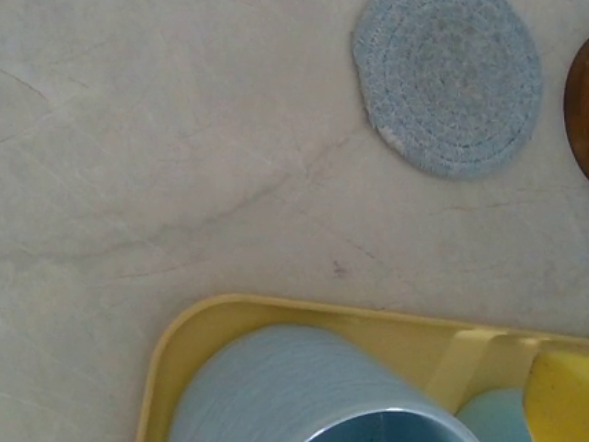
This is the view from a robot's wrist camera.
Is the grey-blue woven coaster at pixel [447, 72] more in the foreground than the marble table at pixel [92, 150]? No.
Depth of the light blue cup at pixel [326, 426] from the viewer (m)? 0.158 metres.
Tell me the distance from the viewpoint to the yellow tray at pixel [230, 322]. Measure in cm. 23.4 centimetres.
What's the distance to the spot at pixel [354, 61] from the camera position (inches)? 10.2 inches.
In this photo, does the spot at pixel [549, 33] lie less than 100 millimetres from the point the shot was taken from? No.
